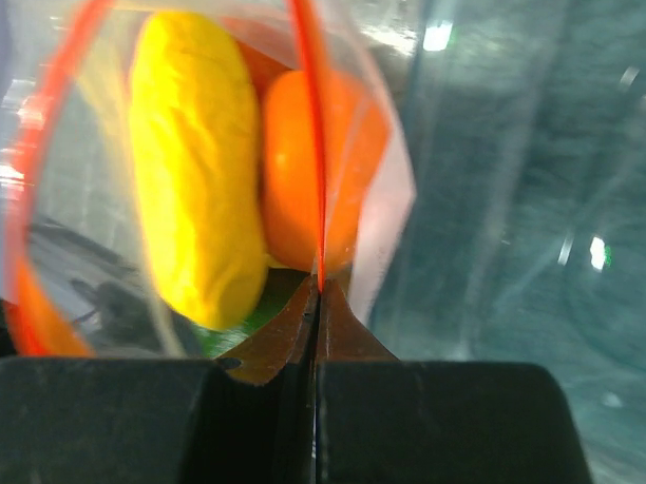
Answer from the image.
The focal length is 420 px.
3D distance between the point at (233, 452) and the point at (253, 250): 123 mm
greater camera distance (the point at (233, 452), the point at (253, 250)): the point at (253, 250)
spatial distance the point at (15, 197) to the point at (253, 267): 606 mm
